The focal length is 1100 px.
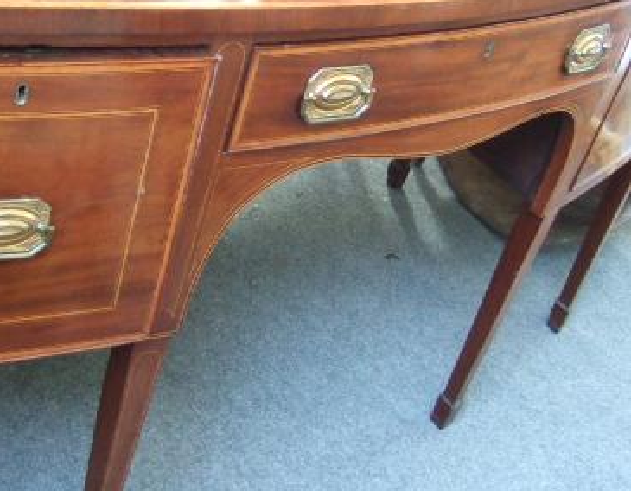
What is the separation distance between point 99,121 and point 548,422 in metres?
1.06

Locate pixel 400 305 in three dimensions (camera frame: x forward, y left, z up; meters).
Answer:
(1.77, -0.13, -0.09)

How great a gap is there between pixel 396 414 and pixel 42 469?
51 centimetres

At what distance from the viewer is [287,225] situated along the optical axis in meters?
1.85

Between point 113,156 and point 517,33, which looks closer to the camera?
point 113,156

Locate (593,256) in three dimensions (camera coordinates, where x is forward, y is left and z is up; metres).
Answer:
(1.78, -0.44, -0.02)

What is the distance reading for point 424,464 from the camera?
1502 millimetres

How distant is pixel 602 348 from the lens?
1833 mm

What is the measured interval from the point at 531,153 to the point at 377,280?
50 cm

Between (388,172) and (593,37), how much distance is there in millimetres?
940

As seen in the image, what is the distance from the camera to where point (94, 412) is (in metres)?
1.39

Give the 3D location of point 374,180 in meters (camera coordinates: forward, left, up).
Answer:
(2.04, -0.11, 0.12)

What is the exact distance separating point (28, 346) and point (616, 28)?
690 millimetres

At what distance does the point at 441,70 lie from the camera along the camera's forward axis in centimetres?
98

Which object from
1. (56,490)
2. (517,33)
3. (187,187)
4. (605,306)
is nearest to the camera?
(187,187)

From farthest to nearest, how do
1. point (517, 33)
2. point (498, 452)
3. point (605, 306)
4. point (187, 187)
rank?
point (605, 306)
point (498, 452)
point (517, 33)
point (187, 187)

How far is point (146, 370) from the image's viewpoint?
3.32 ft

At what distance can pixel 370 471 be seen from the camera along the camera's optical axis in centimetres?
146

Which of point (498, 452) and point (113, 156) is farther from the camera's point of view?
point (498, 452)

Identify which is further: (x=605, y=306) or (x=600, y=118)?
(x=605, y=306)

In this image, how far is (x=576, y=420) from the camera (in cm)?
166

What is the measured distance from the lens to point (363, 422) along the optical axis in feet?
5.02

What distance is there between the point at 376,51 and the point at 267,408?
715 mm
